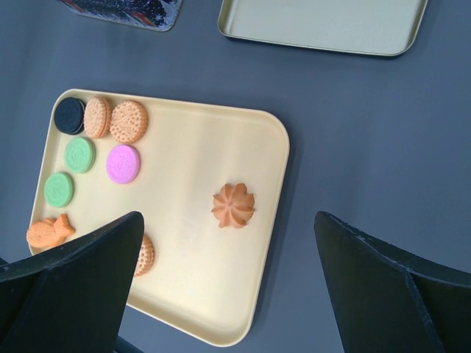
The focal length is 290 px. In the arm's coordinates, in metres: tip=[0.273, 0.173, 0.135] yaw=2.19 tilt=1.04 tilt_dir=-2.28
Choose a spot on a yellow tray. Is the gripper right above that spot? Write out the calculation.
Yellow tray: pixel (193, 184)
Spot straight below the gripper: (279, 216)
Gap right in the image ≈ -0.088 m
Gap up in the image ≈ 0.032 m
Image right, in the arm's axes = (cos(yaw), sin(yaw)) = (cos(2.19), sin(2.19)) = (-0.580, 0.814)
Image up, in the arm's axes = (-sin(yaw), cos(yaw)) = (-0.814, -0.580)
Move = gap right × image right + gap up × image up = -0.088 × (-0.580, 0.814) + 0.032 × (-0.814, -0.580) = (0.025, -0.090) m
Target = tip + move = (0.273, 0.173) + (0.025, -0.090) = (0.298, 0.083) m
Length of the move = √(0.025² + (-0.090)²) = 0.093 m
Lined up (within 0.02 m)? 0.093 ≥ 0.02, so no
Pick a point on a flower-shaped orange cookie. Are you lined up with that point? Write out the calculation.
Flower-shaped orange cookie: pixel (234, 205)
Spot straight below the gripper: (279, 216)
Gap right in the image ≈ -0.040 m
Gap up in the image ≈ 0.010 m
Image right, in the arm's axes = (cos(yaw), sin(yaw)) = (cos(2.19), sin(2.19)) = (-0.580, 0.814)
Image up, in the arm's axes = (-sin(yaw), cos(yaw)) = (-0.814, -0.580)
Move = gap right × image right + gap up × image up = -0.040 × (-0.580, 0.814) + 0.010 × (-0.814, -0.580) = (0.015, -0.038) m
Target = tip + move = (0.273, 0.173) + (0.015, -0.038) = (0.288, 0.135) m
Length of the move = √(0.015² + (-0.038)²) = 0.041 m
Lined up (within 0.02 m)? 0.041 ≥ 0.02, so no
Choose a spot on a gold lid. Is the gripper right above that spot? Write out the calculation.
Gold lid: pixel (324, 26)
Spot straight below the gripper: (279, 216)
Gap right in the image ≈ 0.045 m
Gap up in the image ≈ 0.170 m
Image right, in the arm's axes = (cos(yaw), sin(yaw)) = (cos(2.19), sin(2.19)) = (-0.580, 0.814)
Image up, in the arm's axes = (-sin(yaw), cos(yaw)) = (-0.814, -0.580)
Move = gap right × image right + gap up × image up = 0.045 × (-0.580, 0.814) + 0.170 × (-0.814, -0.580) = (-0.164, -0.062) m
Target = tip + move = (0.273, 0.173) + (-0.164, -0.062) = (0.109, 0.111) m
Length of the move = √((-0.164)² + (-0.062)²) = 0.175 m
Lined up (within 0.02 m)? 0.175 ≥ 0.02, so no
